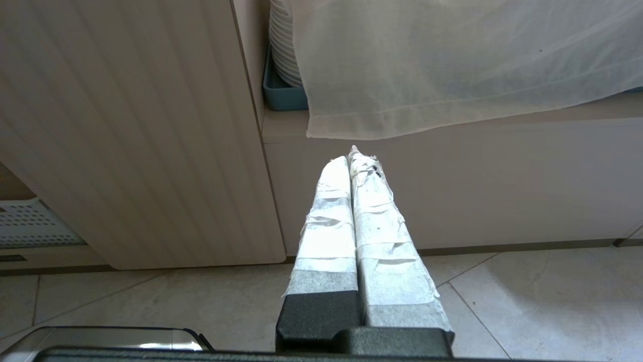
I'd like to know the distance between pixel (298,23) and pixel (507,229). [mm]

roughly 611 mm

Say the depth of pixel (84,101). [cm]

roughly 42.4 cm

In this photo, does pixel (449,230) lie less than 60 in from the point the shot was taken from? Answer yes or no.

yes

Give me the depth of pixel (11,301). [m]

roughly 0.762 m

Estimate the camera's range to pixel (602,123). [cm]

roughly 49.7 cm

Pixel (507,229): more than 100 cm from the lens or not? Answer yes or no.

no

